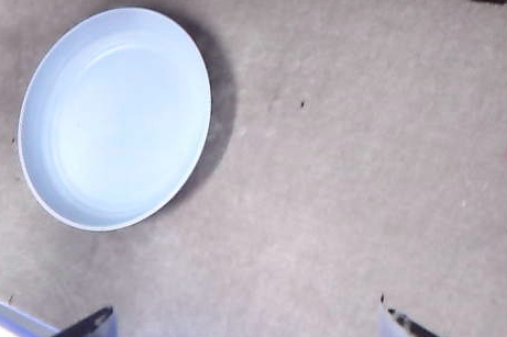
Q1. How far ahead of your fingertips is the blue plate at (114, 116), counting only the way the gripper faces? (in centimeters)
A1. approx. 35 cm

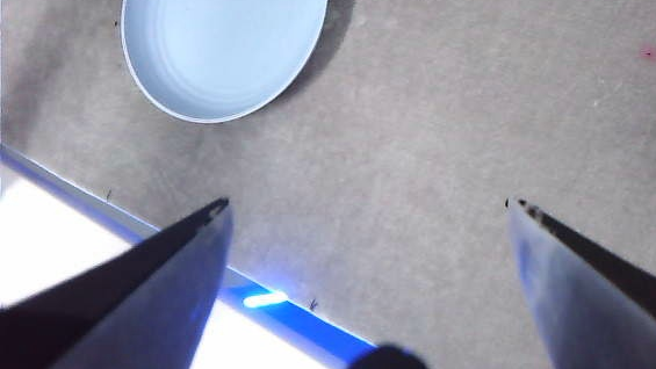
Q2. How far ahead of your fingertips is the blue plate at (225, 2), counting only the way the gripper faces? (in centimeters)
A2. approx. 34 cm

